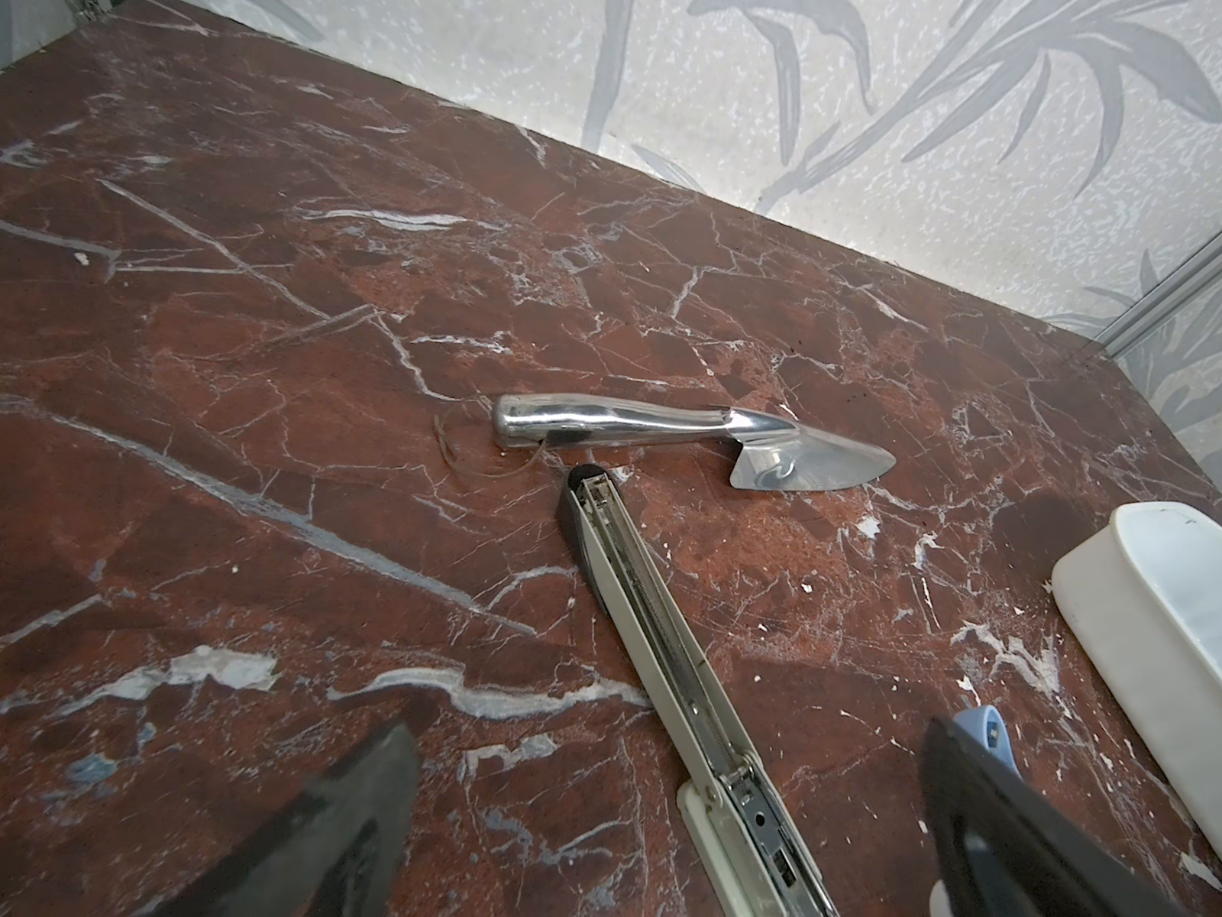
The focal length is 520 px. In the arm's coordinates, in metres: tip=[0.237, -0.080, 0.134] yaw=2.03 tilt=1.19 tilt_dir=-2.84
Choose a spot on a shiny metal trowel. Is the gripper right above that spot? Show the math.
Shiny metal trowel: at (792, 456)
Where the gripper would land: (529, 836)
Offset right in the picture: about 0.136 m
Offset up in the picture: about 0.191 m
Picture right, in the arm's axes = (cos(yaw), sin(yaw)) = (cos(2.03), sin(2.03)) = (-0.443, 0.896)
Picture up, in the arm's axes = (-sin(yaw), cos(yaw)) = (-0.896, -0.443)
Move = offset right * picture right + offset up * picture up = 0.136 * (-0.443, 0.896) + 0.191 * (-0.896, -0.443) = (-0.231, 0.037) m
Target = tip + move = (0.237, -0.080) + (-0.231, 0.037) = (0.006, -0.043) m
Length of the move = sqrt((-0.231)^2 + 0.037^2) = 0.234 m
Lined up (within 0.02 m)? 0.234 >= 0.02, so no
